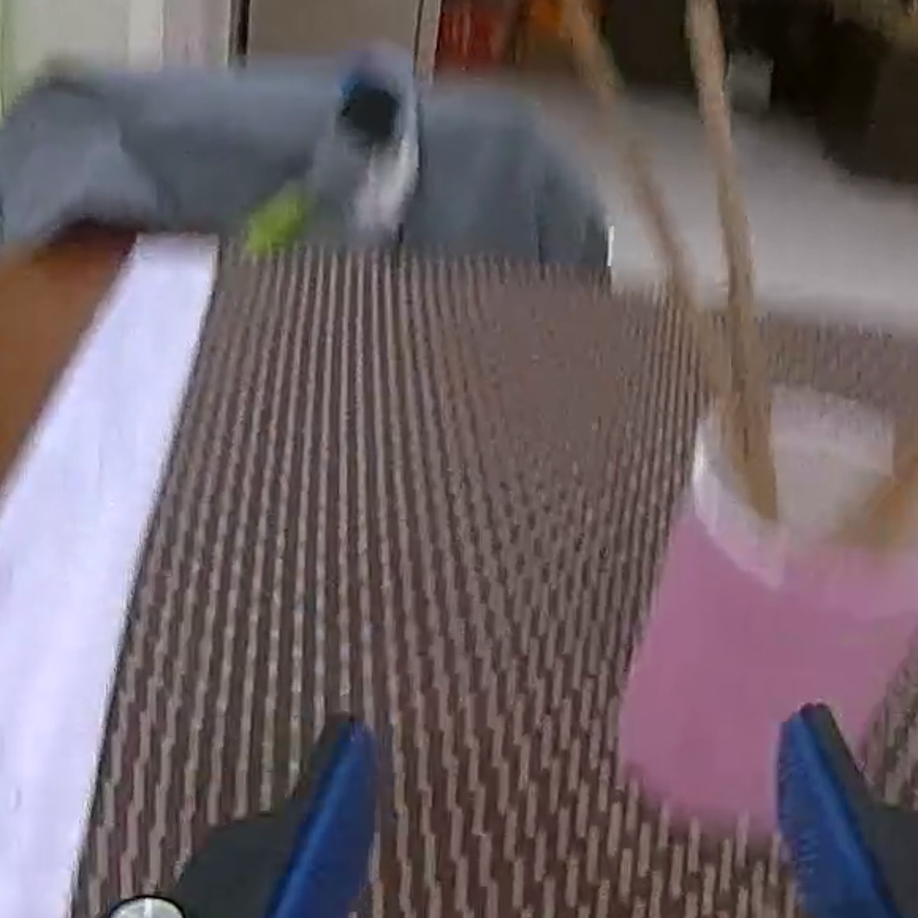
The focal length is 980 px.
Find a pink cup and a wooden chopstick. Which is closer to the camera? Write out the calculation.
Pink cup: pixel (770, 619), depth ≈ 24.3 cm
Wooden chopstick: pixel (752, 420), depth ≈ 27.7 cm
Compare the depths: 24.3 < 27.7
Answer: pink cup
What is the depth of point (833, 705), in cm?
25.4
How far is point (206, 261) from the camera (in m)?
0.56
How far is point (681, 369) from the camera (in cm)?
54.1
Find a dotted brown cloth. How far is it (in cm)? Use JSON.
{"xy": [426, 477], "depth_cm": 42.0}
